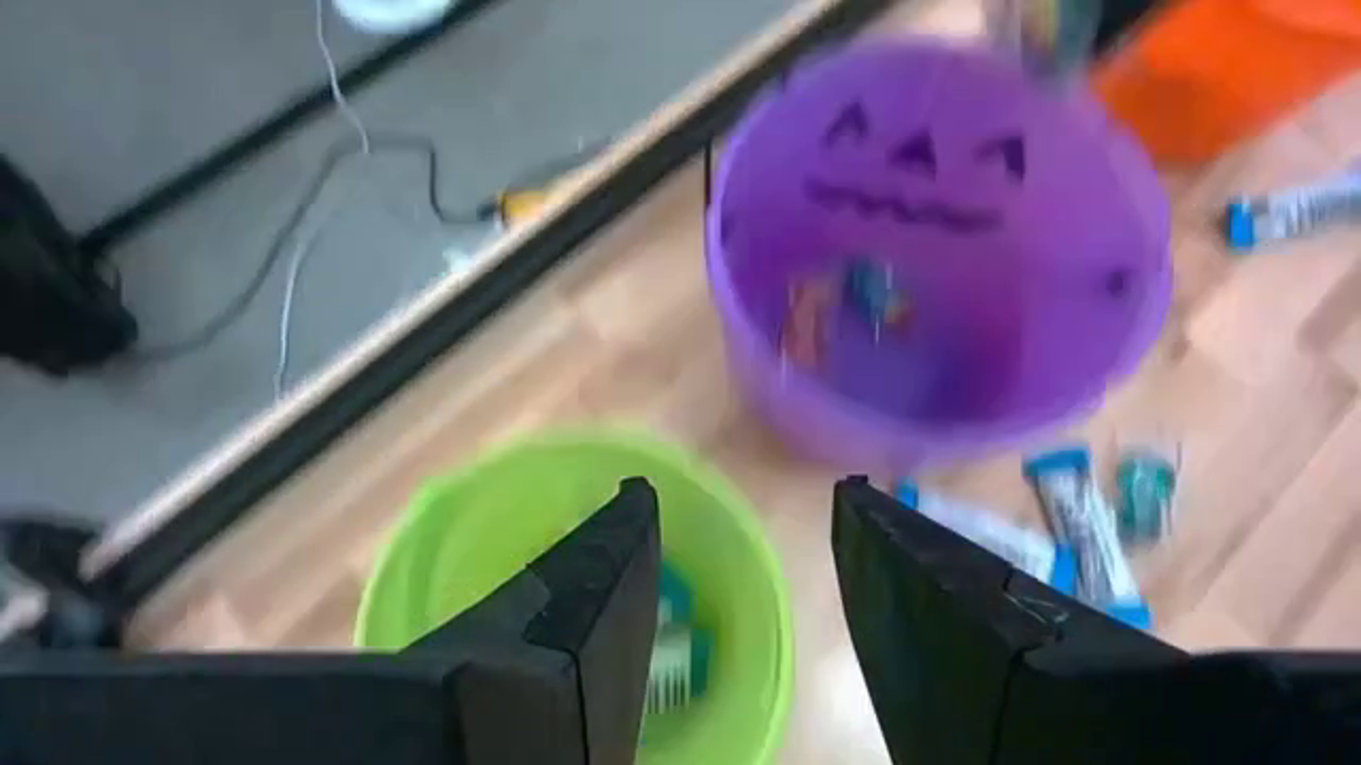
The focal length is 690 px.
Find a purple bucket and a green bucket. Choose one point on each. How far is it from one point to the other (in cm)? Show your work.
Purple bucket: pixel (915, 160), depth ≈ 34.5 cm
Green bucket: pixel (490, 517), depth ≈ 27.7 cm
Difference in the image plane ≈ 25.6 cm
Depth difference = 34.5 − 27.7 = 6.8 cm
Distance = √(difference in the image plane² + depth difference²) = √(25.6² + 6.8²) = 26.5 cm
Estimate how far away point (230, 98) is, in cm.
148.7
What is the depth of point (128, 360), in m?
1.294
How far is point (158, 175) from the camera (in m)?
1.428
